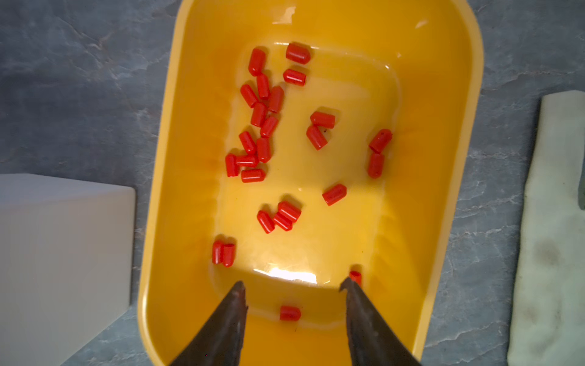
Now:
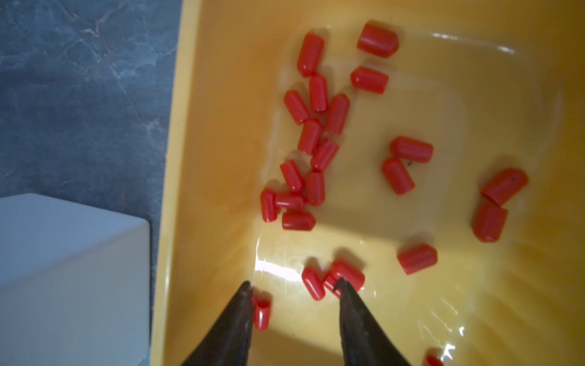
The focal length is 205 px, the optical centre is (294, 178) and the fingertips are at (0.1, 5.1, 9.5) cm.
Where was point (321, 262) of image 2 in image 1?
[272, 207]
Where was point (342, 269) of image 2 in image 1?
[284, 206]
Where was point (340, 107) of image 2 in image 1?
[277, 95]
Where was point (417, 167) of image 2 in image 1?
[329, 132]
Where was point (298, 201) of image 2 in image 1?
[252, 160]
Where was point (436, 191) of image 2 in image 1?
[341, 147]
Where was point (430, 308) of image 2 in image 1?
[347, 230]
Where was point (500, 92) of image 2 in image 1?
[373, 84]
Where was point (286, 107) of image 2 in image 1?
[242, 95]
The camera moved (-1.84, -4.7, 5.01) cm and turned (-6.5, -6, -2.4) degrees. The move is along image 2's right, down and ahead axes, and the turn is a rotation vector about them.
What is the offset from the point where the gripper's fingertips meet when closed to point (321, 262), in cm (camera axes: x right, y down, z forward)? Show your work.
In image 1: (272, 207)
Lens distortion: small
With the camera's turn undone = (272, 207) rotated by (6.5, 6, 2.4) degrees = (293, 183)
Shift in y = 183 - 262 = -79 px
Pixels from centre = 183 - 178 = 5 px
Depth = (focal length * move down - pixels from centre * move ahead) / shift = (205 * (-4.7) - 5 * 5.01) / (-79) = (-963.5 - 25.05) / (-79) = -988.55 / (-79) = 12.5 cm
Right of the camera: about 1.7 cm
Down from the camera: about 4.8 cm
From the fingertips = (right, down, depth) - fingertips = (1.7, 4.8, 12.5) - (0.1, 5.1, 9.5) = (1.6, -0.3, 3.0) cm
If I closed now, would that point be between the fingertips? no
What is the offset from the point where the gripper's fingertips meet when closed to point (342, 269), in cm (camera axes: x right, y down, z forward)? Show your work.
In image 1: (284, 206)
Lens distortion: small
With the camera's turn undone = (284, 206) rotated by (6.5, 6, 2.4) degrees = (305, 183)
Shift in y = 183 - 269 = -86 px
Pixels from centre = 183 - 178 = 5 px
Depth = (focal length * move down - pixels from centre * move ahead) / shift = (205 * (-4.7) - 5 * 5.01) / (-86) = (-963.5 - 25.05) / (-86) = -988.55 / (-86) = 11.5 cm
Right of the camera: about 2.7 cm
Down from the camera: about 4.8 cm
From the fingertips = (right, down, depth) - fingertips = (2.7, 4.8, 11.5) - (0.1, 5.1, 9.5) = (2.6, -0.3, 2.0) cm
If I closed now, would that point be between the fingertips? no
